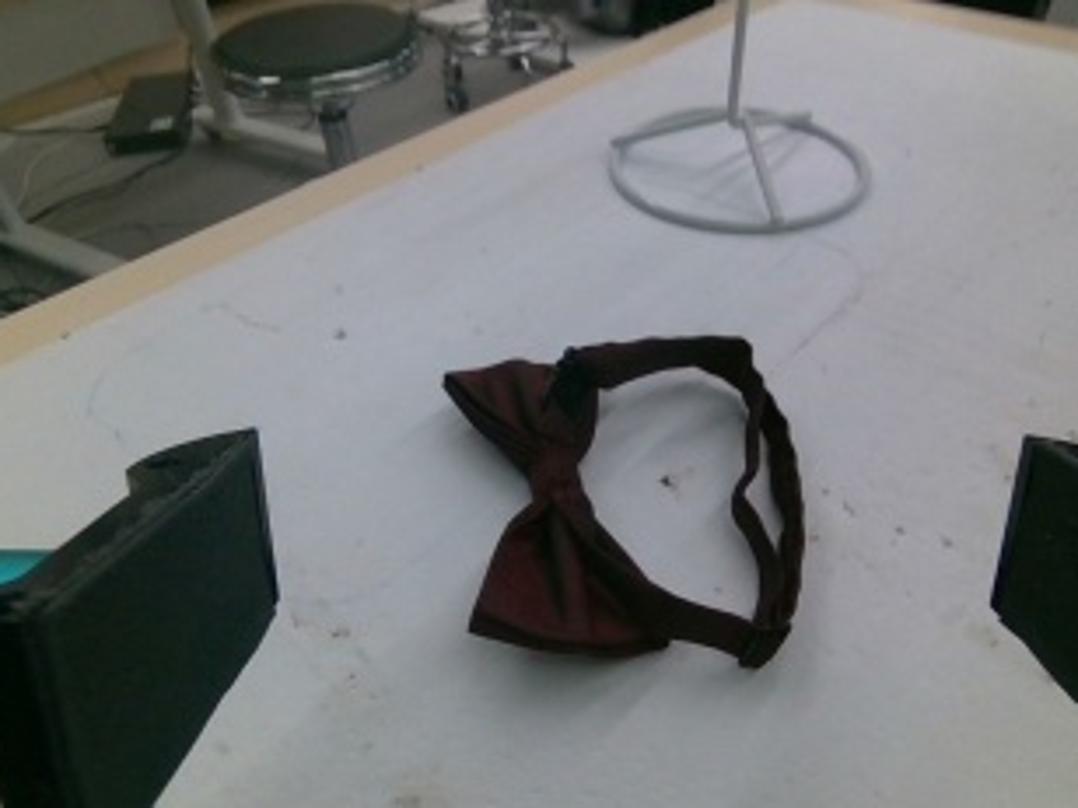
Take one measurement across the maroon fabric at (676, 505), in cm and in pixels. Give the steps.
Real size ≈ 9.1 cm
Opposite edges: (512, 522), (798, 493)
Apparent size = √((798 − 512)² + (522 − 493)²) = 287 px
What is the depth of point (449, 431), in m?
0.28
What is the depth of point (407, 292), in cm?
34.5
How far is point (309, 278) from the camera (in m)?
0.36
